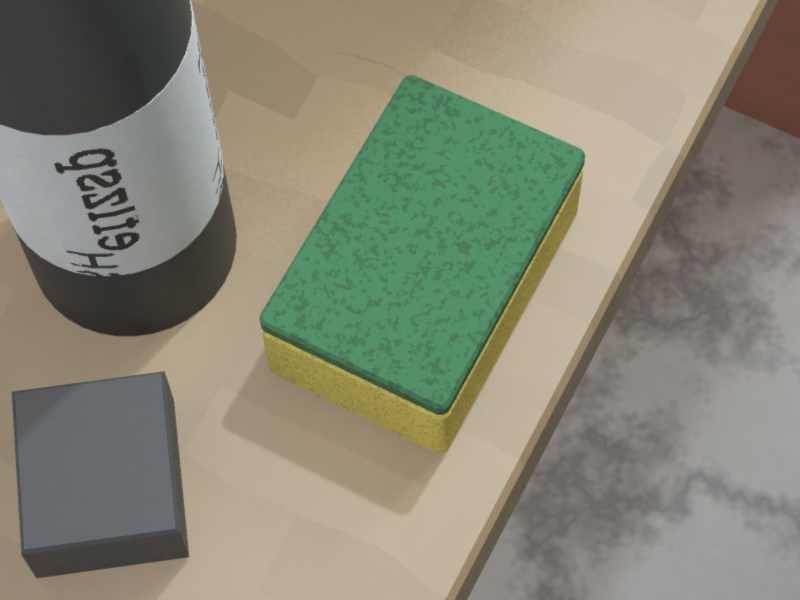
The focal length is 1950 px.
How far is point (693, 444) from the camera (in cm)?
146.2
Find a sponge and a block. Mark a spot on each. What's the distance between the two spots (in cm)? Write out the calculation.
Sponge: pixel (423, 262), depth ≈ 52.3 cm
Block: pixel (98, 475), depth ≈ 51.2 cm
Offset across the image ≈ 10.2 cm
Depth offset = 52.3 − 51.2 = 1.1 cm
Distance = √(offset across the image² + depth offset²) = √(10.2² + 1.1²) = 10.3 cm
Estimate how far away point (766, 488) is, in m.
1.447
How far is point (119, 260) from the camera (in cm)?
51.0
